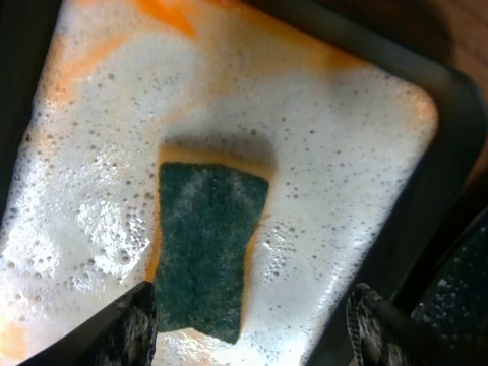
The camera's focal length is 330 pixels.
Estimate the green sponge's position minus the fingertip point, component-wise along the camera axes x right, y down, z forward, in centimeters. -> (-1.8, -2.8, 6.3)
